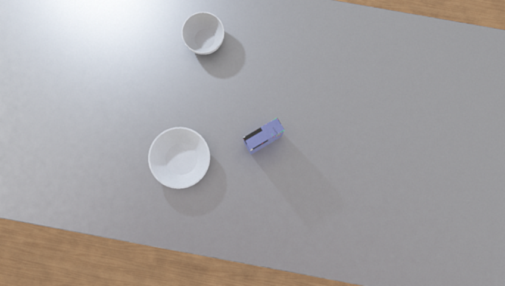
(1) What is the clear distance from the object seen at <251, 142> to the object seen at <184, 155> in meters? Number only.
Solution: 0.07
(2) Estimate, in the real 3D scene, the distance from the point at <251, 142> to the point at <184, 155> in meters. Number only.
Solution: 0.17
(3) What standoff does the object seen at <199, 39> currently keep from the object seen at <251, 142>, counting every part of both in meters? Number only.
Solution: 0.19
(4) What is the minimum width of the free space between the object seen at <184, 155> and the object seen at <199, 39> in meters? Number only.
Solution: 0.15
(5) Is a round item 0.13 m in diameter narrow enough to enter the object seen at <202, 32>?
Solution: no
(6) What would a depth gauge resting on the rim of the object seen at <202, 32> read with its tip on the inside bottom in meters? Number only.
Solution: 0.04
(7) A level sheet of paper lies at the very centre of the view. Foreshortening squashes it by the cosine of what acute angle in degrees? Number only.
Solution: 6
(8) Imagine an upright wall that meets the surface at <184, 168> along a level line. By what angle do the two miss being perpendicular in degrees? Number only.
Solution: 0
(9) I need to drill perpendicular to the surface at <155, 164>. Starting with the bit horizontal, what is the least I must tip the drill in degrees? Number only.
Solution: 33
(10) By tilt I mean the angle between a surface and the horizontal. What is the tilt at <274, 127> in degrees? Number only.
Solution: 0
